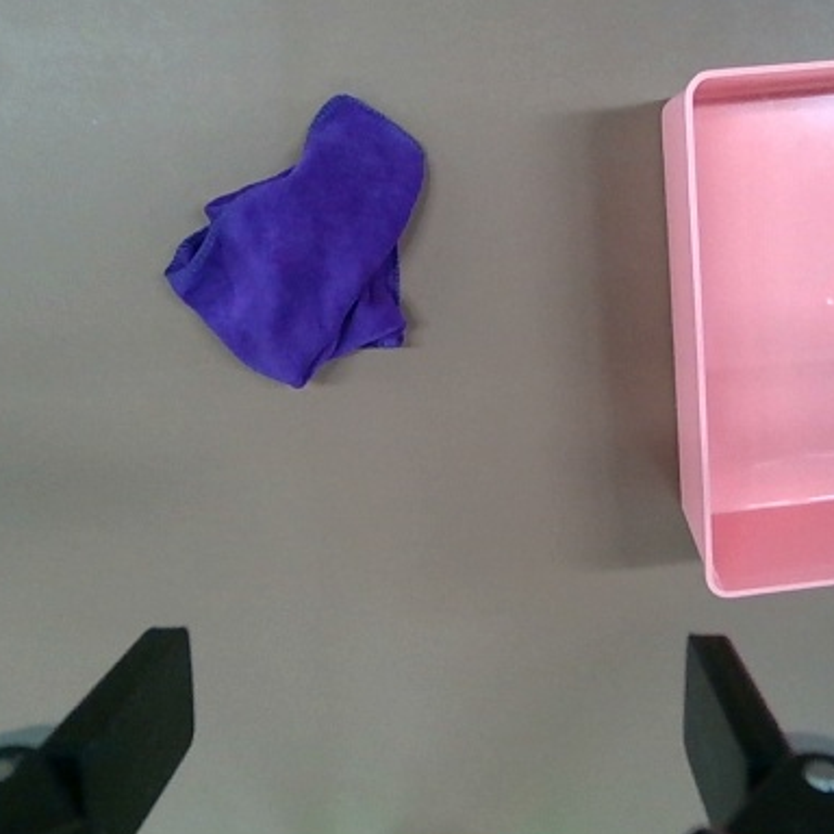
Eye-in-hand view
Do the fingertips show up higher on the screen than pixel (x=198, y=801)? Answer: yes
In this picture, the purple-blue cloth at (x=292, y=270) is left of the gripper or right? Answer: left
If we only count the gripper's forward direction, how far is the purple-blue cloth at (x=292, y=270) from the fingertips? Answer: ~38 centimeters
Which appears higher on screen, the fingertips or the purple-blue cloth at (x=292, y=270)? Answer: the purple-blue cloth at (x=292, y=270)
